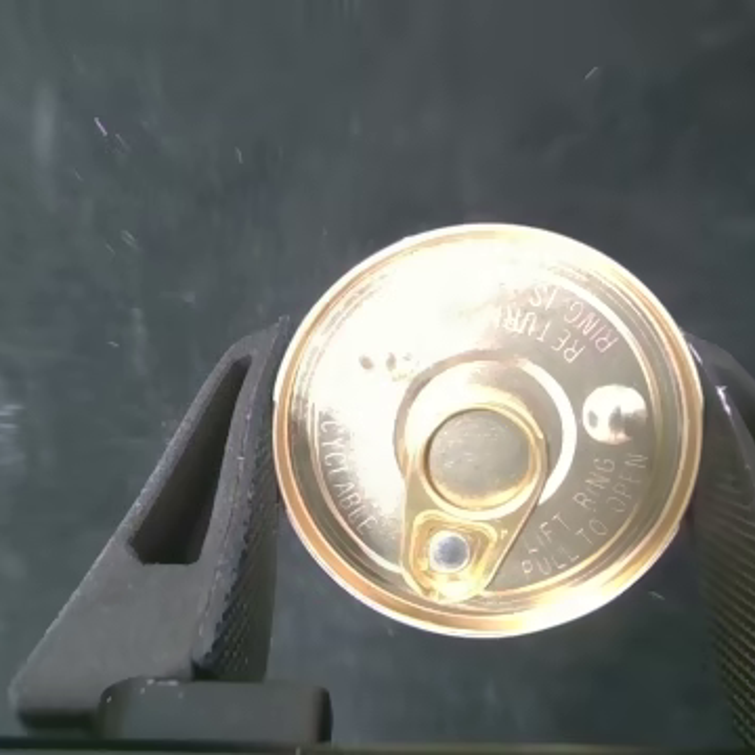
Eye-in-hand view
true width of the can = 66mm
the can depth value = 101mm
